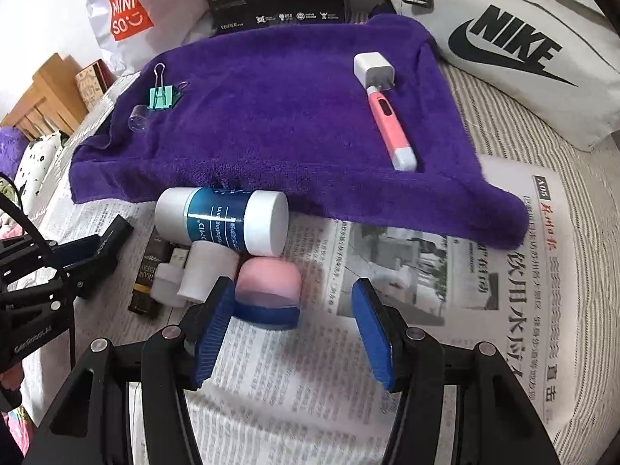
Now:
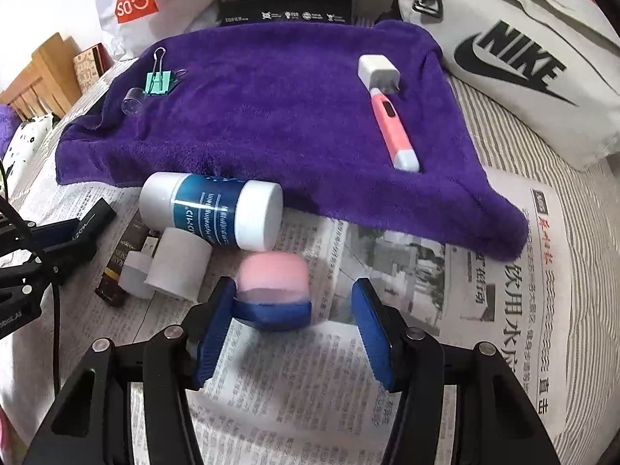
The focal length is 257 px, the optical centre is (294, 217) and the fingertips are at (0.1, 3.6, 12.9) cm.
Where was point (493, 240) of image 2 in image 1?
[493, 231]
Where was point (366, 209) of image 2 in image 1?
[367, 209]
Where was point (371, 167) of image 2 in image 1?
[369, 168]
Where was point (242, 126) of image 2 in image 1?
[245, 135]
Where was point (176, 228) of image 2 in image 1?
[200, 240]
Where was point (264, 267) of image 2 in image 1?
[264, 271]
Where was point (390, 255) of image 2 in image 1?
[393, 251]
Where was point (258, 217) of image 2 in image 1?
[264, 225]
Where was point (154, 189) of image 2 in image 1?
[167, 205]
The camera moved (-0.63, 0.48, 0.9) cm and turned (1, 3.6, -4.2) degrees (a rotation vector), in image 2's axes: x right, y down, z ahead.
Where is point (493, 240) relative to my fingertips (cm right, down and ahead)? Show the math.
Match in image 1: (493, 231)
Lens distortion: too large to triangulate
Depth ≈ 11.2 cm
Right of the camera ≈ 11.2 cm
Down from the camera ≈ 1.3 cm
Offset = (right, down, depth) - fingertips = (11.2, 1.3, 11.2) - (0.1, 3.6, 12.9) = (11.1, -2.3, -1.7) cm
Between the fingers? no
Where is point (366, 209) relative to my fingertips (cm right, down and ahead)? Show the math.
Match in image 1: (367, 209)
Lens distortion: small
With the camera's turn undone = (367, 209) rotated by (-1, -3.6, 4.2) degrees = (350, 218)
Parallax in x = 350 - 366 = -16 px
Pixels from centre = 350 - 294 = 56 px
Depth = (focal length * move right - pixels from centre * move ahead) / parallax = (257 * (-0.63) - 56 * 0.9) / (-16) = (-161.91 - 50.4) / (-16) = -212.31 / (-16) = 13.3 cm
Right of the camera = (x - centre x) * depth / focal length = (366 - 294) * 13.3 / 257 = 3.7 cm
Down from the camera = (y - centre y) * depth / focal length = (209 - 217) * 13.3 / 257 = -0.4 cm
Offset = (right, down, depth) - fingertips = (3.7, -0.4, 13.3) - (0.1, 3.6, 12.9) = (3.6, -4.0, 0.4) cm
Between the fingers? no
